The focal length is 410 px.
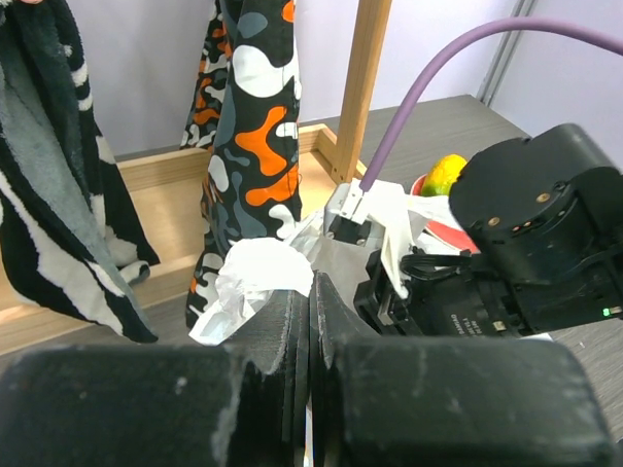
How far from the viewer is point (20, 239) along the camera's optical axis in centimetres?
32.5

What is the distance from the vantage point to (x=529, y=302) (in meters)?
0.216

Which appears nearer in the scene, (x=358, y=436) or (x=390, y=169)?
(x=358, y=436)

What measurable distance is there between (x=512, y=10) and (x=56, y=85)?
957 mm

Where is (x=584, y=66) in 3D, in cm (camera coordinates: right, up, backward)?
(54.4, 33.4, -78.9)

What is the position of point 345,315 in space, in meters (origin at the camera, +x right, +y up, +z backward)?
(0.008, -0.020, -0.099)

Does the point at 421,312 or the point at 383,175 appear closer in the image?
the point at 421,312

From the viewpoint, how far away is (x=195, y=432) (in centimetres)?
3.0

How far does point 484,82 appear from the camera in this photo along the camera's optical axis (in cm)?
98.7

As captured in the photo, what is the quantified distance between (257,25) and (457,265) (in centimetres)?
18.4

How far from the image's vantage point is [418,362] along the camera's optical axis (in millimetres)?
33

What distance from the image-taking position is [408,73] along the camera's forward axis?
0.870m

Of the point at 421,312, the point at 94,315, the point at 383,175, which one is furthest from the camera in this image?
the point at 383,175

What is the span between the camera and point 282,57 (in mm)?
243

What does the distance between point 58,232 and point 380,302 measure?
0.220 m

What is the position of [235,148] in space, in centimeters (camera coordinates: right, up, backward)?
(-5.4, 6.0, -28.6)

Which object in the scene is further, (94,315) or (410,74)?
(410,74)

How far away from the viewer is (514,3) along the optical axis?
2.816 feet

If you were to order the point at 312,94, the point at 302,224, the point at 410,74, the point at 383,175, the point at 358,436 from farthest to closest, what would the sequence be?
1. the point at 410,74
2. the point at 312,94
3. the point at 383,175
4. the point at 302,224
5. the point at 358,436

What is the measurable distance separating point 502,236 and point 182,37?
61.3 cm

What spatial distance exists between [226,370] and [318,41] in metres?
0.780

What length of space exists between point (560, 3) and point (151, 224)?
0.886m

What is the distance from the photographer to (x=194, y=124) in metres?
0.691
